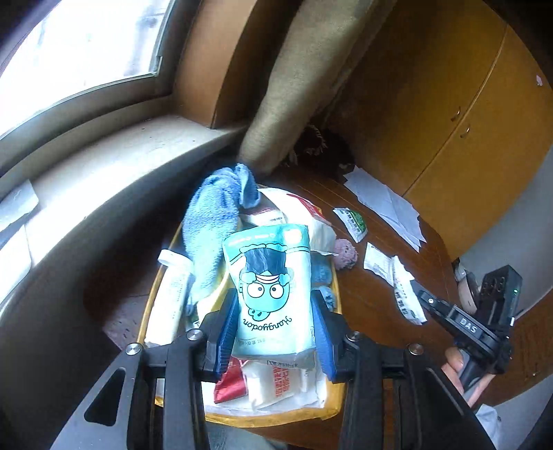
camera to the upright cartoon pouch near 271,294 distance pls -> 10.9 centimetres
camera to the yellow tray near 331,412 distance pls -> 14.1 centimetres
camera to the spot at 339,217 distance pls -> 40.6 centimetres
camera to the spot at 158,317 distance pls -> 13.9 centimetres
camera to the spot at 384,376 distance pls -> 6.2 centimetres
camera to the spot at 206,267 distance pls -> 17.6 centimetres
